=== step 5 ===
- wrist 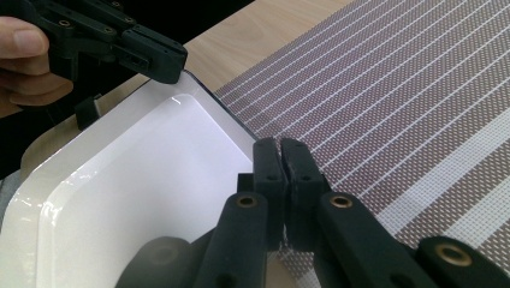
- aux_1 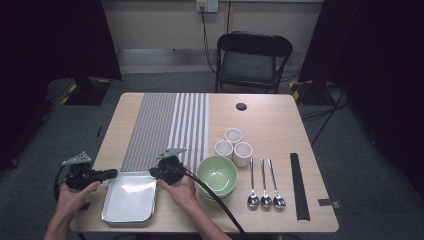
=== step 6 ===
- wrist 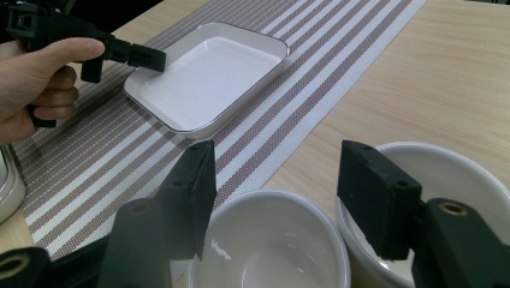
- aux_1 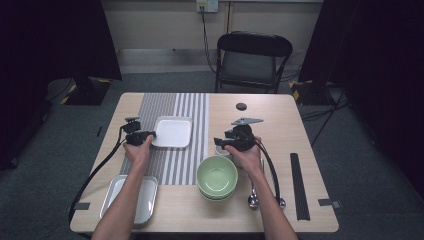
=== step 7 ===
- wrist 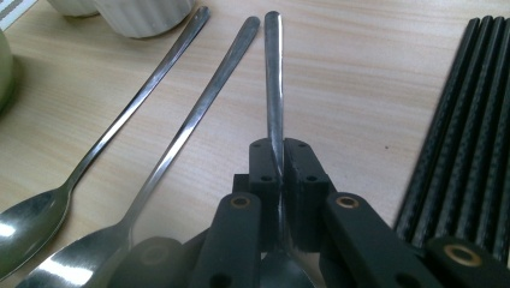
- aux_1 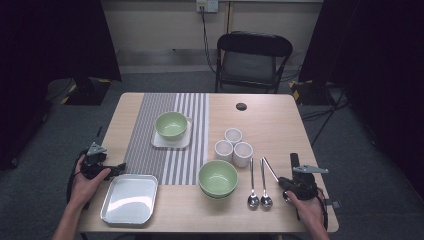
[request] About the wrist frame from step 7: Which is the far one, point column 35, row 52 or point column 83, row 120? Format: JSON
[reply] {"estimate": "point column 35, row 52"}
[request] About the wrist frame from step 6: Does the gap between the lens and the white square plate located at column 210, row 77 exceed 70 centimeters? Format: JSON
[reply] {"estimate": false}
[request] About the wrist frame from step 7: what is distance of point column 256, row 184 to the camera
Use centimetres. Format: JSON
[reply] {"estimate_cm": 7.5}
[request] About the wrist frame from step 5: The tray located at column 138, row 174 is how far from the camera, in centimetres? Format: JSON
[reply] {"estimate_cm": 18.8}
